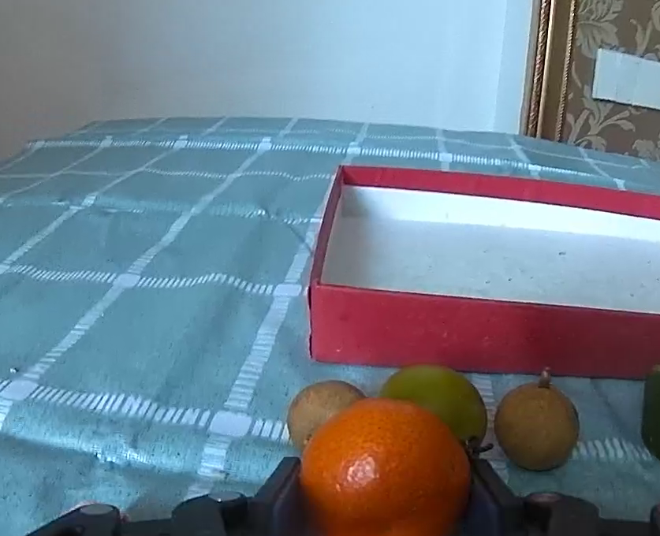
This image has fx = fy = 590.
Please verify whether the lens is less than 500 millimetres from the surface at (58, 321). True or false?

true

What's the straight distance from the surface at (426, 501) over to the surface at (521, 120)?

About 895 millimetres.

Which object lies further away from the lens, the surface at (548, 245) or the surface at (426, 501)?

The surface at (548, 245), it's more distant.

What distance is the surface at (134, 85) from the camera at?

896 millimetres.

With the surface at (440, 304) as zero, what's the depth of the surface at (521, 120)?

It's 703 millimetres deeper.

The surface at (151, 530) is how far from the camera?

94 millimetres or so.

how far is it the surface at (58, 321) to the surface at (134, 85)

approx 740 millimetres

